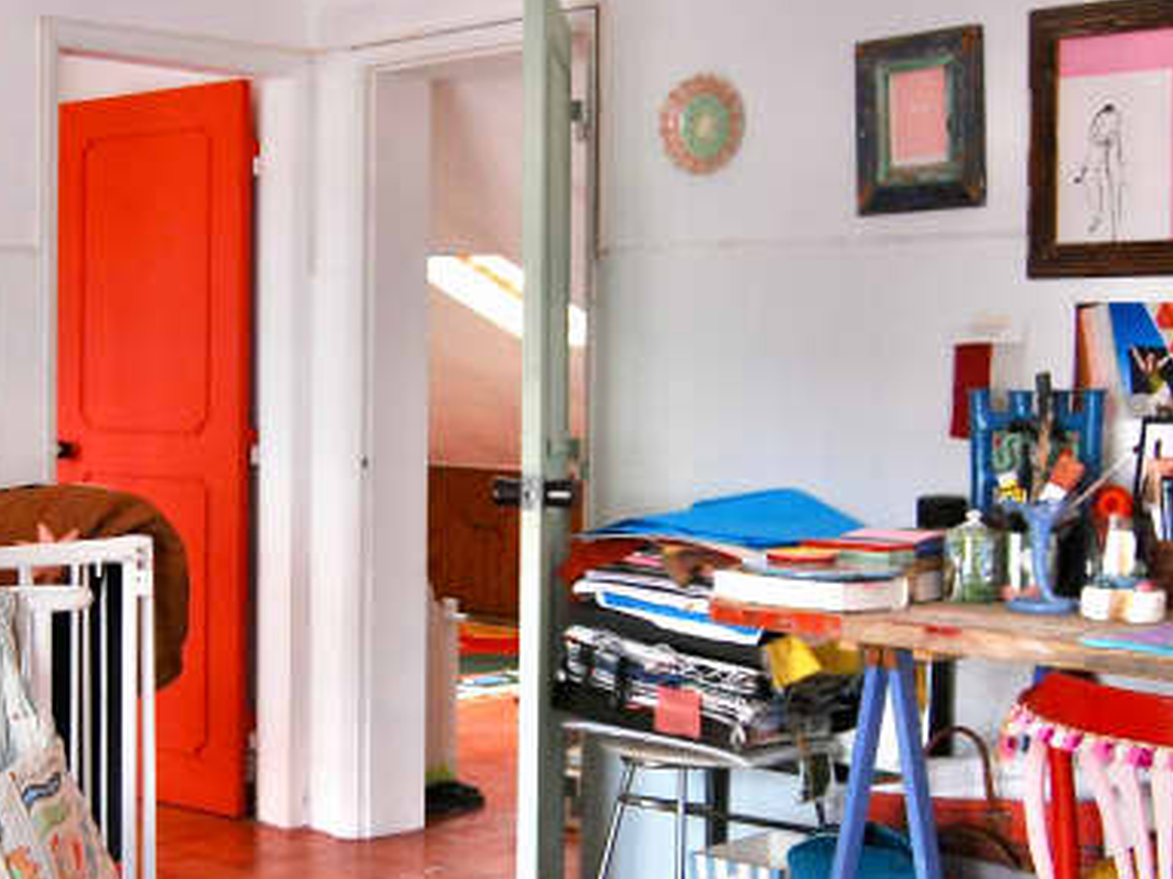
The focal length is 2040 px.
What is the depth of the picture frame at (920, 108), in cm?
400.8
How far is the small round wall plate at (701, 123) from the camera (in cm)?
440.2
